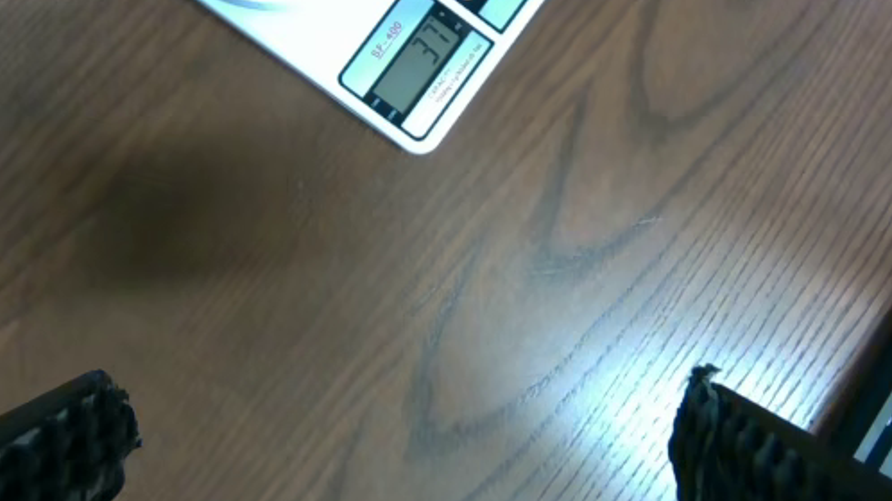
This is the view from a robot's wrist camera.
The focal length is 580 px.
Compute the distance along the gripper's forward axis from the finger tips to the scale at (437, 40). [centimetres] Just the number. 24.4
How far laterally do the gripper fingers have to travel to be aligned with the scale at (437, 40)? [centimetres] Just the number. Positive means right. 1.7
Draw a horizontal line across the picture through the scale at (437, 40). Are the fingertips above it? no
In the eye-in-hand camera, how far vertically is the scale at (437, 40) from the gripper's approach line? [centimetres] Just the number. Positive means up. 1.8
